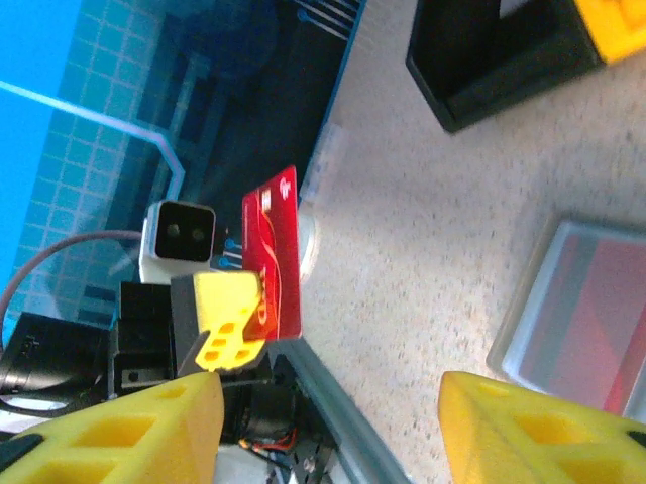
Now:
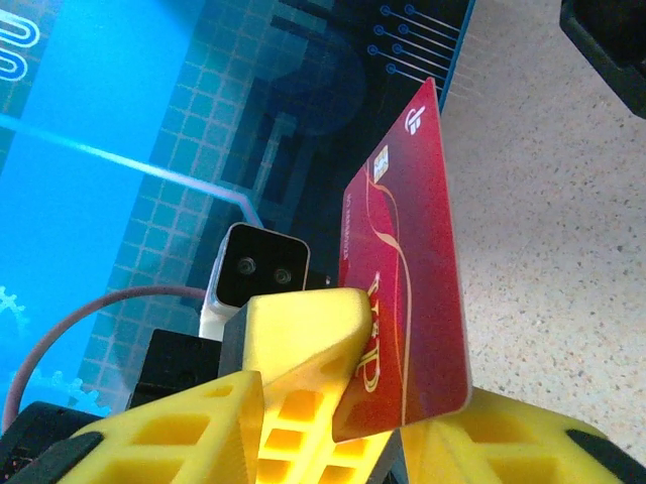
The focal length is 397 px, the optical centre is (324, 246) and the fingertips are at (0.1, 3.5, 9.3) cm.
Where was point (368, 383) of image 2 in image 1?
[261, 319]
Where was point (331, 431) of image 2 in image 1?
[242, 336]
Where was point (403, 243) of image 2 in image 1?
[277, 257]
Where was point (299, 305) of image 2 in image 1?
[223, 281]
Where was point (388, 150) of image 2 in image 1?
[270, 195]
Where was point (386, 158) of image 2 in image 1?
[269, 200]
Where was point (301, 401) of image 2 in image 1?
[227, 326]
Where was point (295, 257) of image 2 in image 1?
[206, 222]
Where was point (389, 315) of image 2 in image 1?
[270, 289]
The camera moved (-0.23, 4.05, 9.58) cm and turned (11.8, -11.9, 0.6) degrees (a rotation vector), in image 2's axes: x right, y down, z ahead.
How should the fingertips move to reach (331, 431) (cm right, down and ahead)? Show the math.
Match in image 1: (242, 336)
Lens distortion: small
With the camera's turn undone = (242, 336) rotated by (-11.8, 11.9, -0.6) degrees = (325, 425)
Disparity in x = 325 - 331 = -6 px, too small to triangulate
Estimated depth ≈ 10.1 cm
Right of the camera = (x - centre x) · depth / focal length = (331 - 324) · 10.1 / 397 = 0.2 cm
Down from the camera = (y - centre y) · depth / focal length = (431 - 246) · 10.1 / 397 = 4.7 cm
From the fingertips = (right, down, depth) - fingertips = (0.2, 4.7, 10.1) - (0.1, 3.5, 9.3) = (0.1, 1.2, 0.8) cm
Is that point where the fingertips would close? maybe
